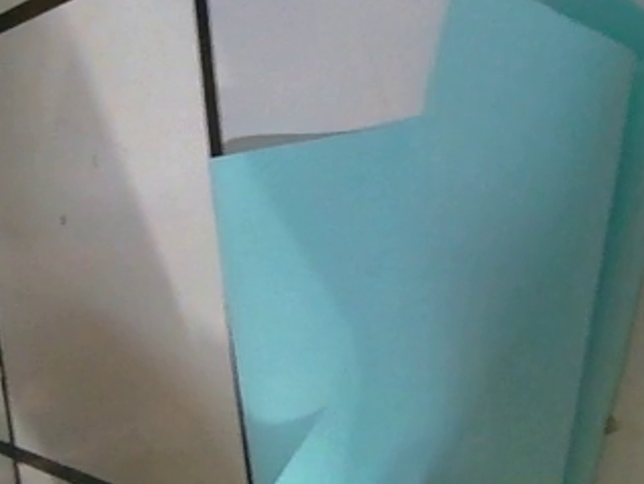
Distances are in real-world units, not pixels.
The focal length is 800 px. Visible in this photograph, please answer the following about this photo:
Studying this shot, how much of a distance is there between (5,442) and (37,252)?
0.197ft

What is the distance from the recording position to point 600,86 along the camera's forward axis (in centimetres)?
7.6

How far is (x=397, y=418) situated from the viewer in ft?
0.328

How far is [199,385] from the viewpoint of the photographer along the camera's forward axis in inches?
5.50

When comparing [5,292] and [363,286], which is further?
[5,292]

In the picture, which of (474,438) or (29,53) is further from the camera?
(29,53)

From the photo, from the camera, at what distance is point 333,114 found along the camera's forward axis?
107 millimetres

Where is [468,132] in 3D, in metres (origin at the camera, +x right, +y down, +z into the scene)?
(0.016, -0.012, 0.087)

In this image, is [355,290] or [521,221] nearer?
[521,221]

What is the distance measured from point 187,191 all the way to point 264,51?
3.0 centimetres

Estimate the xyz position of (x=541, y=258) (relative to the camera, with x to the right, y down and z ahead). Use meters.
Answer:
(0.023, 0.002, 0.082)

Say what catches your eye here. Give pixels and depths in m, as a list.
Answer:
- paper (442, 290): 0.092 m

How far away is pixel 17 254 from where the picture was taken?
7.41 inches

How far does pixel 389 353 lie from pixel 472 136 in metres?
0.030

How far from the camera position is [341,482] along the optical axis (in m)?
0.110

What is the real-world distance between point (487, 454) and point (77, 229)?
104mm

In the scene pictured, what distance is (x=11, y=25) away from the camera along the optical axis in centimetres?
17.6

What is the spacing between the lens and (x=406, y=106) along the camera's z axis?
98 mm
